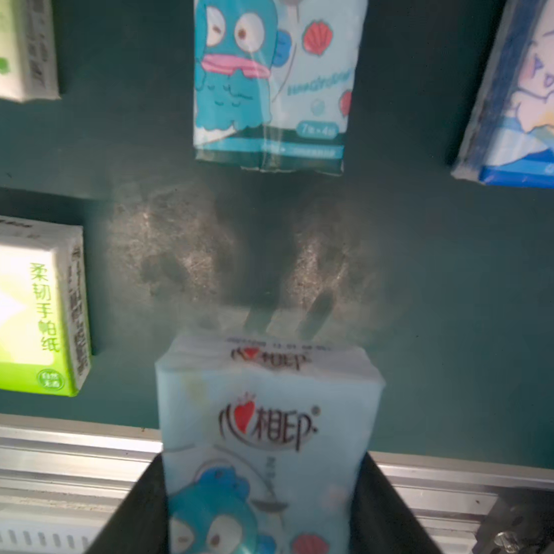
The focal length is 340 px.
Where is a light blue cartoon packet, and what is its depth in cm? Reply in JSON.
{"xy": [268, 408], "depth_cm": 7.2}
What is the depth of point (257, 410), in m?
0.07
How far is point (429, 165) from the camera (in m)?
0.14
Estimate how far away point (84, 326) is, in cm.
16.7
